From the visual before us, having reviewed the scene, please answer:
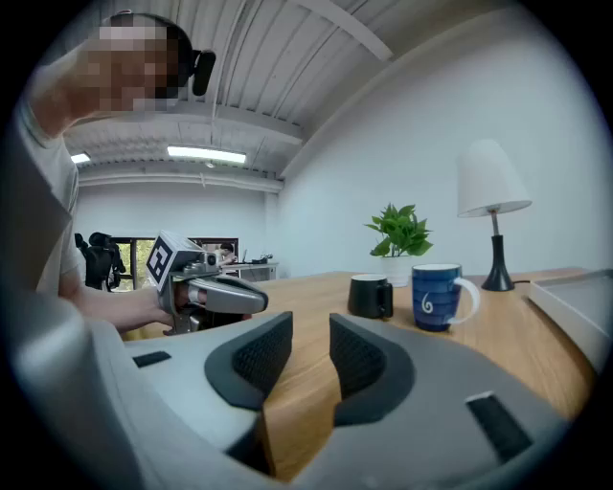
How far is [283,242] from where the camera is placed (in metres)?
2.677

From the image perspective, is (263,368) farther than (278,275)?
No

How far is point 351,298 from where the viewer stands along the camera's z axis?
0.265 metres

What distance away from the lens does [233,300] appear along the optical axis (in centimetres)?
16.3

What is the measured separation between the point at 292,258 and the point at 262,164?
2.154 metres

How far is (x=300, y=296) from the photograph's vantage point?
1.347 feet

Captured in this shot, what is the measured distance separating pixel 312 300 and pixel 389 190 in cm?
108.3

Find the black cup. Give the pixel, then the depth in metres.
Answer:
(371, 296), 0.237 metres

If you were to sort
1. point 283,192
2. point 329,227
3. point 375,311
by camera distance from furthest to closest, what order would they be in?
point 283,192 → point 329,227 → point 375,311

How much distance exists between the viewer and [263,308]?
174mm

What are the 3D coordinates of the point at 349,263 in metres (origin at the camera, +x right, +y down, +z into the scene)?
(0.412, 0.204, 1.395)

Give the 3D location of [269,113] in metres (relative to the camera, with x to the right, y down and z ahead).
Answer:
(-0.561, -1.922, 1.680)

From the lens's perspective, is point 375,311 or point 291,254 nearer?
point 375,311

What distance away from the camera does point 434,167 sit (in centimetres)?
72.3

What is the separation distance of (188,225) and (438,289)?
3394 millimetres

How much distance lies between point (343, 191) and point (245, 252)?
88.17 inches

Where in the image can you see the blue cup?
(439,298)

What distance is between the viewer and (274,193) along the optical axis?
120.81 inches

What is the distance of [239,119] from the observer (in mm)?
1435
